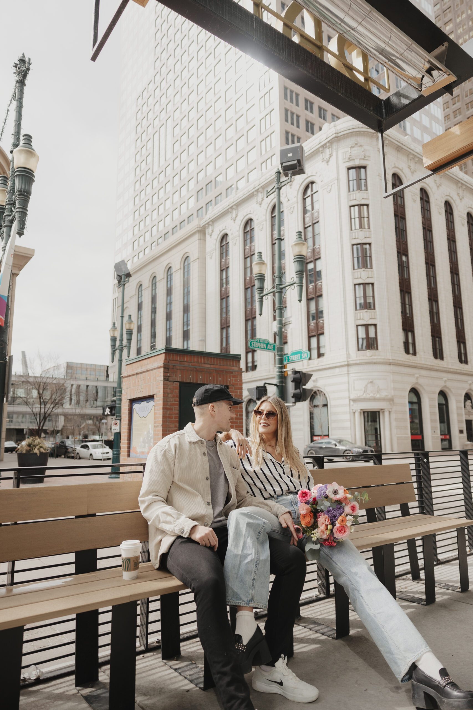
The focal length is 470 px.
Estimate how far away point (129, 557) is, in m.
2.826
